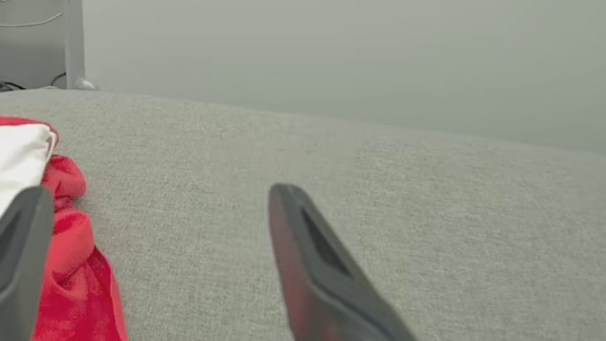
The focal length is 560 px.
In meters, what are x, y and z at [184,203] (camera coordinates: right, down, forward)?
(-0.074, 0.021, 0.349)

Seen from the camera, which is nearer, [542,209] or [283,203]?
[283,203]

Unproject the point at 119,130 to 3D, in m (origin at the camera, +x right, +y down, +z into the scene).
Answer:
(-0.143, -0.033, 0.420)

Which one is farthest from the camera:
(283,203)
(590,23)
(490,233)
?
(590,23)

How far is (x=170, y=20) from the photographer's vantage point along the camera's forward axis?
696 millimetres

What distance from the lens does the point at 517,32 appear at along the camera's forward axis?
0.689 meters

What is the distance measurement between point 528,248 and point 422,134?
149 millimetres

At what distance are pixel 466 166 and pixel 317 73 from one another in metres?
0.313

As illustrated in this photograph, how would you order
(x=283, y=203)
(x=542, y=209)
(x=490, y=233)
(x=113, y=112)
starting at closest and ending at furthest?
(x=283, y=203) → (x=490, y=233) → (x=542, y=209) → (x=113, y=112)

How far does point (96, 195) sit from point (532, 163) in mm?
329

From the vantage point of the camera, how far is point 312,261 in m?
0.089

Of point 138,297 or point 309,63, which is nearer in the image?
point 138,297

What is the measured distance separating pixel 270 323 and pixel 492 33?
1.694 feet

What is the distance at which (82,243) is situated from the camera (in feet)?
0.834

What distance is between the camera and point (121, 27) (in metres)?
0.704

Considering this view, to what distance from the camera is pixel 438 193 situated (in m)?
0.408

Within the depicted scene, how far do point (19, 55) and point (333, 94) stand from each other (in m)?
1.059

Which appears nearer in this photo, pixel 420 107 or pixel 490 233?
pixel 490 233

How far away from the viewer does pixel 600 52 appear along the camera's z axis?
70.0 centimetres

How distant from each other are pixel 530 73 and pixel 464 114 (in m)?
0.080

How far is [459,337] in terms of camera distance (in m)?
0.300

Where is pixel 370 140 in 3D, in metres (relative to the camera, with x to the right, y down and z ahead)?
(0.050, -0.024, 0.466)

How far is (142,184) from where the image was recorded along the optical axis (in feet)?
1.179
